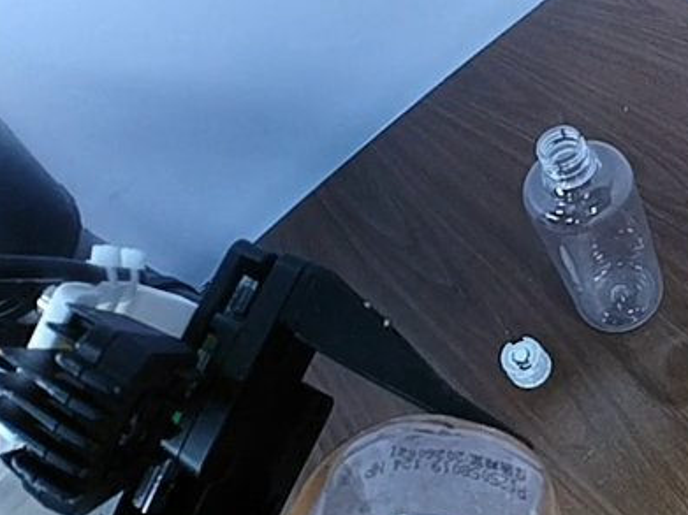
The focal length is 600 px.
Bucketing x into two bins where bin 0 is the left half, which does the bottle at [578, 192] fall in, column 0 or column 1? Column 1.
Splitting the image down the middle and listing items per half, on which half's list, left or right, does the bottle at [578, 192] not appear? Left.
